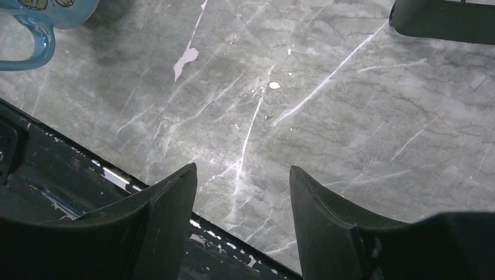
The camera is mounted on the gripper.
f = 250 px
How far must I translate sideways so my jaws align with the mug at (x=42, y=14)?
left by 6.1 inches
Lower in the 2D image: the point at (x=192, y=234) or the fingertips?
the point at (x=192, y=234)
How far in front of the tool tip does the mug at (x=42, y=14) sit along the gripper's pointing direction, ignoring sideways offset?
about 4.4 inches
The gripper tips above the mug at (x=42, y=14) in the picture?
no
